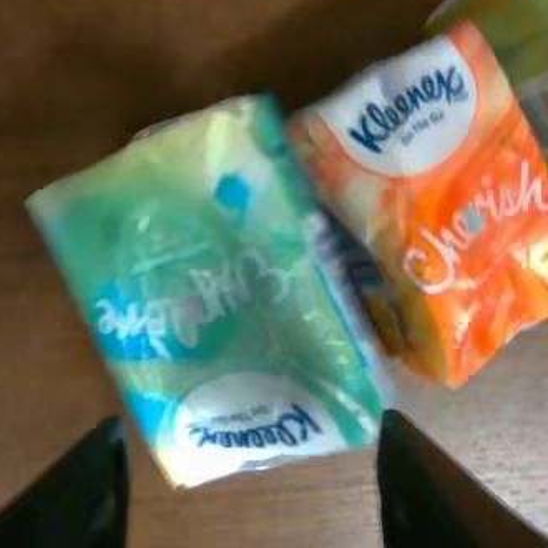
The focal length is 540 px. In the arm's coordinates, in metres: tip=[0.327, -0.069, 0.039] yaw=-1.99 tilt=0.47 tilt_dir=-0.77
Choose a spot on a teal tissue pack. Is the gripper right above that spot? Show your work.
Teal tissue pack: pixel (208, 306)
Spot straight below the gripper: (234, 405)
Error right in the image: about -0.005 m
Error up in the image: about 0.022 m
Image right, in the arm's axes = (cos(yaw), sin(yaw)) = (cos(-1.99), sin(-1.99)) = (-0.407, -0.913)
Image up, in the arm's axes = (-sin(yaw), cos(yaw)) = (0.913, -0.407)
Move = error right * image right + error up * image up = -0.005 * (-0.407, -0.913) + 0.022 * (0.913, -0.407) = (0.022, -0.004) m
Goal = tip + move = (0.327, -0.069) + (0.022, -0.004) = (0.349, -0.073) m
Length of the move = sqrt(0.022^2 + (-0.004)^2) = 0.022 m
Lined up (within 0.02 m)? 0.022 >= 0.02, so no
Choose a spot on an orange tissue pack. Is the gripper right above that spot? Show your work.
Orange tissue pack: pixel (455, 218)
Spot straight below the gripper: (234, 405)
Error right in the image: about 0.052 m
Error up in the image: about 0.042 m
Image right, in the arm's axes = (cos(yaw), sin(yaw)) = (cos(-1.99), sin(-1.99)) = (-0.407, -0.913)
Image up, in the arm's axes = (-sin(yaw), cos(yaw)) = (0.913, -0.407)
Move = error right * image right + error up * image up = 0.052 * (-0.407, -0.913) + 0.042 * (0.913, -0.407) = (0.017, -0.065) m
Goal = tip + move = (0.327, -0.069) + (0.017, -0.065) = (0.344, -0.134) m
Length of the move = sqrt(0.017^2 + (-0.065)^2) = 0.067 m
Lined up (within 0.02 m)? 0.067 >= 0.02, so no
